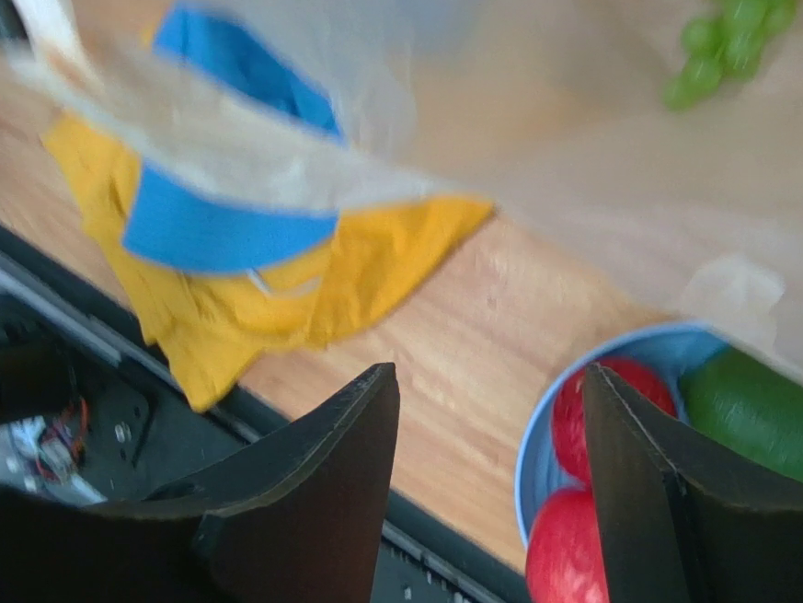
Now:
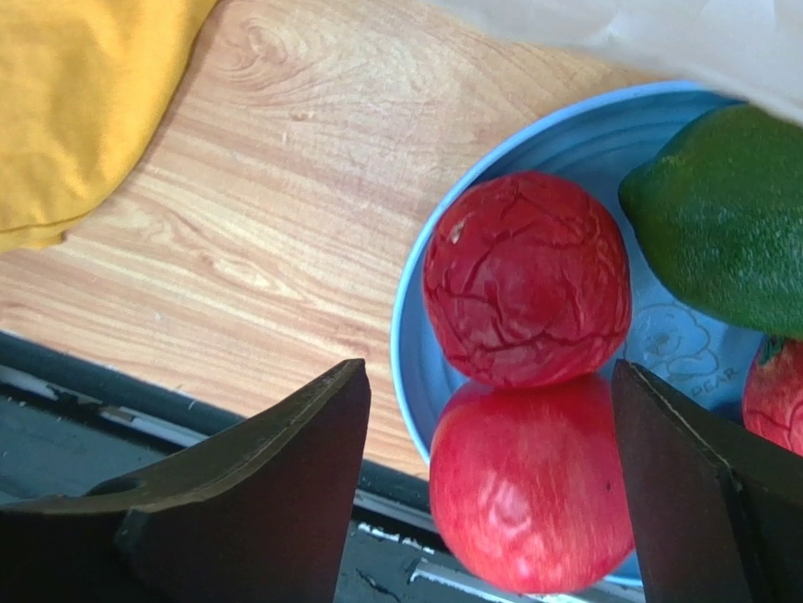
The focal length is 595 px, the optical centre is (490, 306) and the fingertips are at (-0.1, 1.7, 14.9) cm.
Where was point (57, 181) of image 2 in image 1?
[346, 314]
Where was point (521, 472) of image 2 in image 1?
[590, 541]
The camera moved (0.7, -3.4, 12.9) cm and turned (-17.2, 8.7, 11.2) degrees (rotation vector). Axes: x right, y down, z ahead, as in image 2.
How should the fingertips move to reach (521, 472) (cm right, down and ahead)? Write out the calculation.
In image 1: (590, 541)
Lens distortion: small
Corrected for the turn = (590, 541) rotated by (17.2, -8.7, -11.2) degrees = (519, 337)
Disparity in y = 337 - 472 = -135 px
Pixels from centre = 337 - 306 = 31 px
Depth = (focal length * move down - pixels from centre * move ahead) / disparity = (595 * (-3.4) - 31 * 12.9) / (-135) = (-2023 - 399.9) / (-135) = -2422.9 / (-135) = 17.9 cm
Right of the camera = (x - centre x) * depth / focal length = (521 - 490) * 17.9 / 595 = 0.9 cm
Down from the camera = (y - centre y) * depth / focal length = (472 - 306) * 17.9 / 595 = 5.0 cm
Offset = (right, down, depth) - fingertips = (0.9, 5.0, 17.9) - (-0.1, 1.7, 14.9) = (1.0, 3.3, 3.0) cm
Would closing now pinch that exact spot? no
